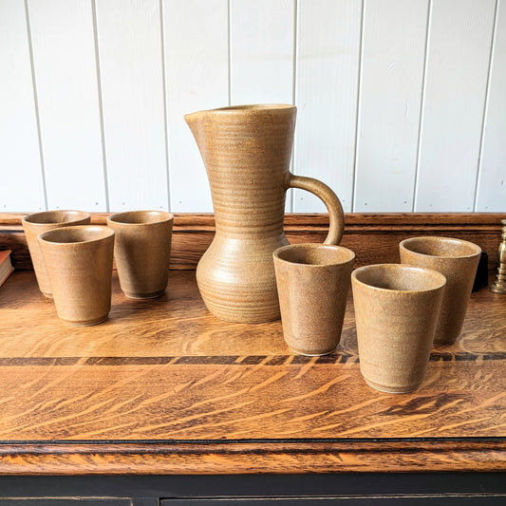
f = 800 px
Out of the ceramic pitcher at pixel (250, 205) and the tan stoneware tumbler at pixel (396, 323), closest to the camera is the tan stoneware tumbler.
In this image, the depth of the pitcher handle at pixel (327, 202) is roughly 34.2 inches.
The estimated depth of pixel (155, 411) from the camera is 28.7 inches.
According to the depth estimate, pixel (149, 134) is 41.5 inches from the camera.
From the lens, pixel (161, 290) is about 38.5 inches away.
